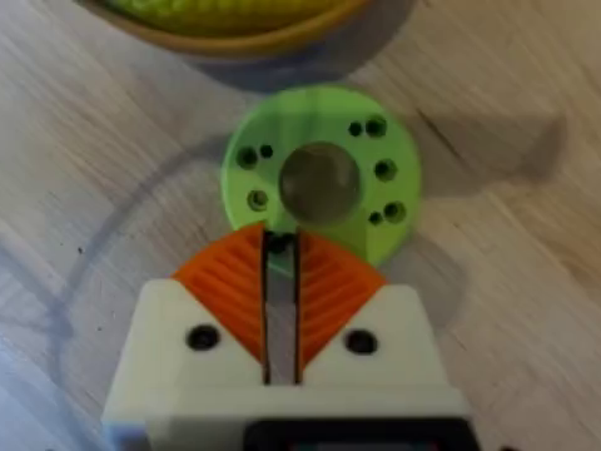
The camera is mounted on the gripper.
Q1. Compute the depth of the green disc near (322, 169) in camera coordinates.
(A) 8.4 inches (B) 13.0 inches
A1. A

Q2. How far does the camera sit from the point at (307, 53)?
(A) 8.3 inches (B) 12.6 inches
A2. A

Q3. Tell me the distance from the viewpoint to the point at (584, 79).
(A) 2.0 inches (B) 8.5 inches (C) 5.2 inches (D) 3.2 inches
A3. B

Q4. The point at (313, 269) further away than the point at (413, 29)?
(A) No (B) Yes
A4. A

Q5. From the camera, how far is the point at (532, 158)?
(A) 25.5 inches (B) 17.8 inches (C) 8.7 inches (D) 12.5 inches
A5. C

Q6. Find the depth of the point at (174, 261).
(A) 36.4 inches (B) 17.9 inches (C) 4.3 inches (D) 8.8 inches
A6. D

Q7. What is the Euclidean distance between the point at (307, 53) and the green disc near (322, 169)?
(A) 0.5 inches (B) 0.8 inches (C) 1.3 inches (D) 2.1 inches
A7. D

